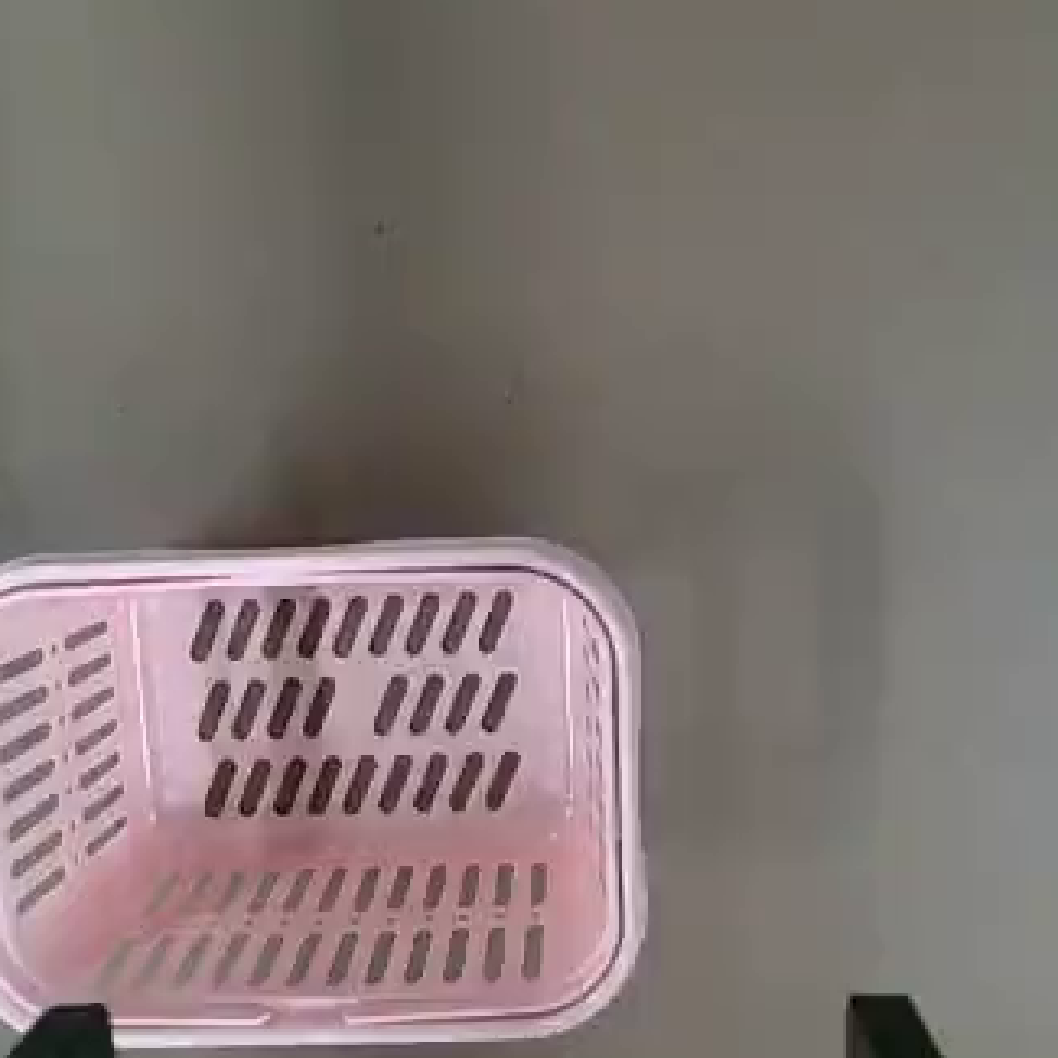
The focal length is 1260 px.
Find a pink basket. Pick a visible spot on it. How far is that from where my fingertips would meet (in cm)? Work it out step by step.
Where the fingertips would meet: at (491, 1007), depth ~ 15.6 cm
Pink basket: at (301, 795), depth ~ 64.5 cm
Forward = object depth - fingertip depth = 64.5 - 15.6 = 48.9 cm
Right of the fingertips ~ -12.4 cm
Down from the fingertips ~ 6.3 cm
Total distance = sqrt(forward**2 + right**2 + down**2) = sqrt(48.9**2 + (-12.4)**2 + 6.3**2) = 50.8 cm
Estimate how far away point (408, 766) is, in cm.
64.1
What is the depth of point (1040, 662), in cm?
62.2
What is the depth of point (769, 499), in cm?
61.5
